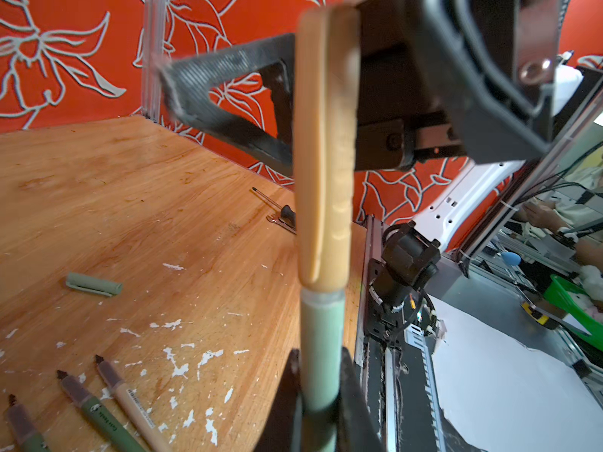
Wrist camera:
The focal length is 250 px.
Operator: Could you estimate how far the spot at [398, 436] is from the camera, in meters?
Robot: 0.310 m
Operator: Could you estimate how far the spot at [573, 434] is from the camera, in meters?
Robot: 0.398 m
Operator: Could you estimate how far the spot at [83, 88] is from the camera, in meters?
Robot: 0.604 m
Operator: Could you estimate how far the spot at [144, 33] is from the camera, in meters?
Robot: 0.679 m
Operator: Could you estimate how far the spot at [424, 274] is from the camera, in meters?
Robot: 0.393 m
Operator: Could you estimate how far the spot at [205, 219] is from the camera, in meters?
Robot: 0.493 m
